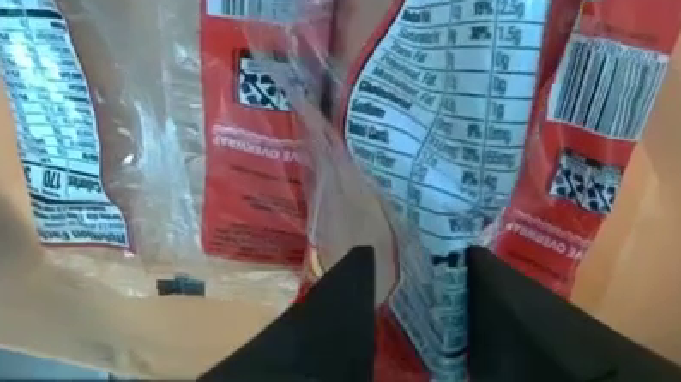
Which is further off, point (313, 336) or the popcorn bag at (455, 191)?
=> popcorn bag at (455, 191)
How far is point (373, 83) to point (369, 274)? I need it in cm.
=> 4.0
Can you measure the popcorn bag at (455, 191) to point (407, 57)? I need it in cm.
=> 2.7
What's the range from the camera to point (369, 274)? I need it in cm.
=> 9.2
Can you tell how far point (129, 2) is from the camera? I need it in cm.
=> 15.4
Which is farther away in this picture, point (589, 41) or point (388, 245)?
=> point (589, 41)
Depth to point (407, 57), please. I need it in cm.
=> 10.3
